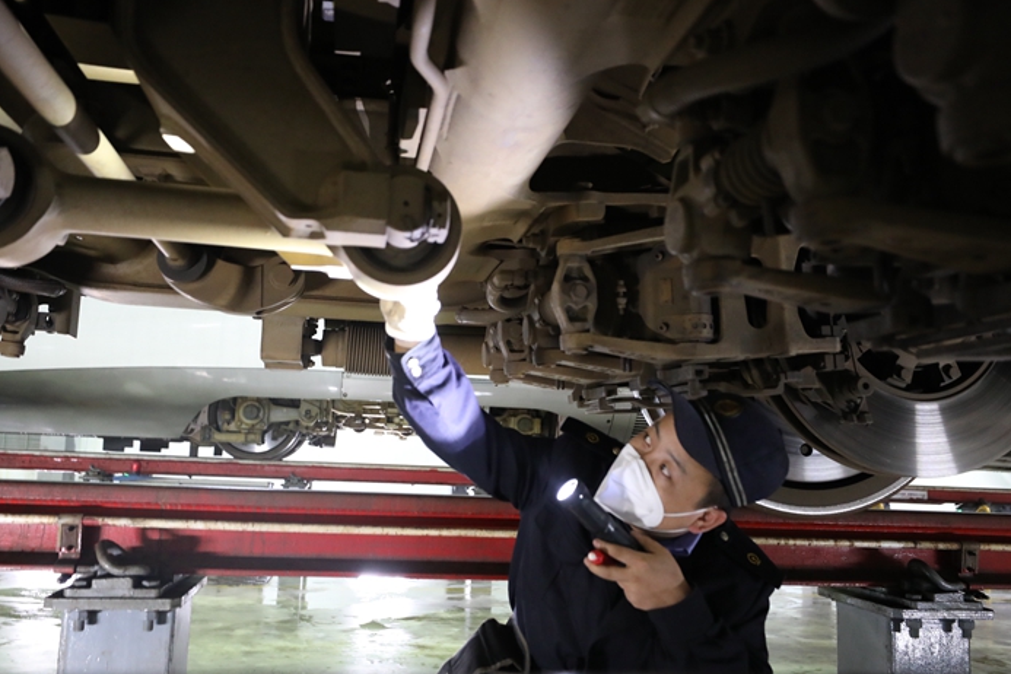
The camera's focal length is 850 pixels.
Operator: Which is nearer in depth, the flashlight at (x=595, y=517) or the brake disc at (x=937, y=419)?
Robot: flashlight
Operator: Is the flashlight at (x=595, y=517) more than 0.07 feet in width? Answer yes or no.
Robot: yes
